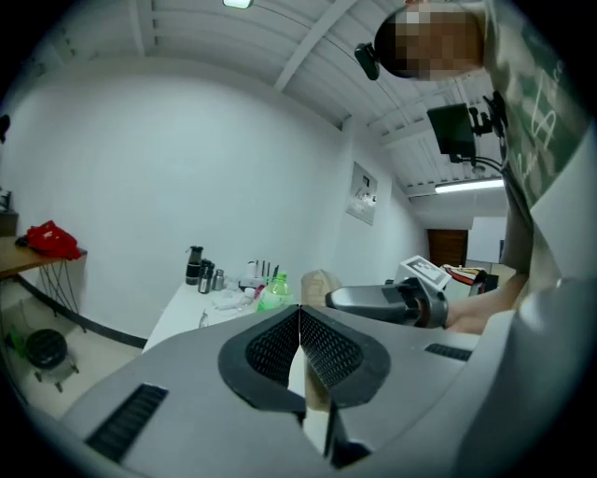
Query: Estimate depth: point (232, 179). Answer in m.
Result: Around 1.001 m.
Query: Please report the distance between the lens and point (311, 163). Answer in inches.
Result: Around 51.8 in.
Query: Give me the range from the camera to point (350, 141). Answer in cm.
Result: Around 137.2 cm.
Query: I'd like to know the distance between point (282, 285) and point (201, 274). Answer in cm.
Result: Around 57.4 cm.
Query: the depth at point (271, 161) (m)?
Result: Around 1.135 m.
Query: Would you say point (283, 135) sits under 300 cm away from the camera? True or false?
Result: True.
